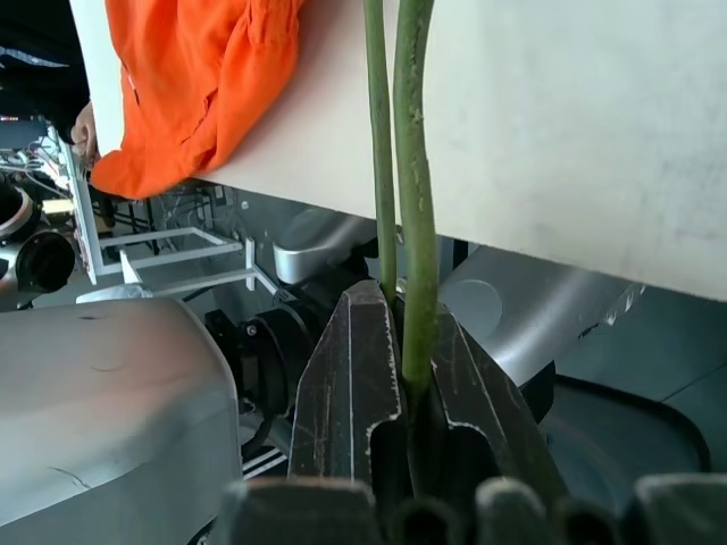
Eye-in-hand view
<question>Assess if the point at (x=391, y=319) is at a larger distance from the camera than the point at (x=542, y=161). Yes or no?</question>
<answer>No.</answer>
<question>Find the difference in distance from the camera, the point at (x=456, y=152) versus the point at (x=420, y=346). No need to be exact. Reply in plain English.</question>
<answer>About 75 mm.</answer>
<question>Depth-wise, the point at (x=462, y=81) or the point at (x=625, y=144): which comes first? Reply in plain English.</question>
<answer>The nearer one is the point at (x=625, y=144).</answer>
